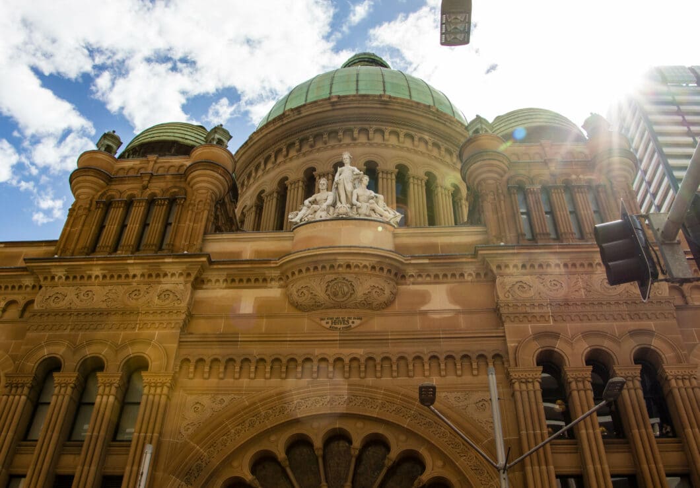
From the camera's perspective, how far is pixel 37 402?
20312mm

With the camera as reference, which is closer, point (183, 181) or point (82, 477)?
point (82, 477)

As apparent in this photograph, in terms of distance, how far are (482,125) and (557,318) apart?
10.6 meters

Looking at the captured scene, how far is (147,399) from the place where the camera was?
62.7ft

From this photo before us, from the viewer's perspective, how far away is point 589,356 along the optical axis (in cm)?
1970

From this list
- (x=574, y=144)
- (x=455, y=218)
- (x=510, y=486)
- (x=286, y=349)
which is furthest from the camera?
(x=455, y=218)

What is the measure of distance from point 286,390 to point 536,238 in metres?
10.7

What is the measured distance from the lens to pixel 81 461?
17984 millimetres

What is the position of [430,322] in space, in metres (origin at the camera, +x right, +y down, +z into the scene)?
(2.66, 2.61, 20.69)

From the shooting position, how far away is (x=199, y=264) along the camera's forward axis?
21.9 meters

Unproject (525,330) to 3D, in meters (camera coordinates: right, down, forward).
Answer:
(5.60, 2.75, 19.84)

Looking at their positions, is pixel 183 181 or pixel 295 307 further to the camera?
pixel 183 181

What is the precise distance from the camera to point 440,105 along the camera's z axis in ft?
130

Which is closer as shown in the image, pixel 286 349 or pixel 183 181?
pixel 286 349

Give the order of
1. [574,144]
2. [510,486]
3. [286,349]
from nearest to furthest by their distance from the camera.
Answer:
[510,486] < [286,349] < [574,144]

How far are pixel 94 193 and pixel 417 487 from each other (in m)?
17.2

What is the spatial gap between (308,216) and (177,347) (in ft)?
22.8

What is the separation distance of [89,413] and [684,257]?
17.7 meters

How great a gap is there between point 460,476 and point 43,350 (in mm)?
13883

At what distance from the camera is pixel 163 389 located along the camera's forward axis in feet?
63.3

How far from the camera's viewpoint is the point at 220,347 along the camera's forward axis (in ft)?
66.9

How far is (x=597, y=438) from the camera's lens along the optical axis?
17500mm

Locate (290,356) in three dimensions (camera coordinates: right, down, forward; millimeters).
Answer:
(-1895, 3600, 19984)
